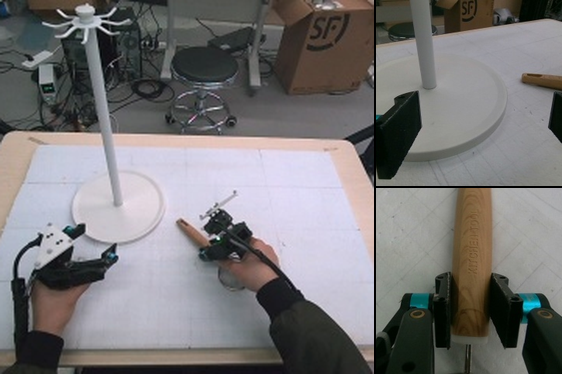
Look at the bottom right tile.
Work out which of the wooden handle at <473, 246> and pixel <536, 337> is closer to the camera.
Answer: It looks like pixel <536, 337> is nearer.
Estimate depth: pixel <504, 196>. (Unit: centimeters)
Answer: Approximately 12 centimeters.
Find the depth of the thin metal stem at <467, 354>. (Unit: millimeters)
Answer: 86 millimeters, roughly.
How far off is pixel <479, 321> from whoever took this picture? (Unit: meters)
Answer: Close to 0.08 meters.
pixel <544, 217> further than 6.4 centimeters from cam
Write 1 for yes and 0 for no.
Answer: 1
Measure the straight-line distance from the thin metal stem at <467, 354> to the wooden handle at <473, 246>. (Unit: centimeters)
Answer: About 6 centimeters apart.
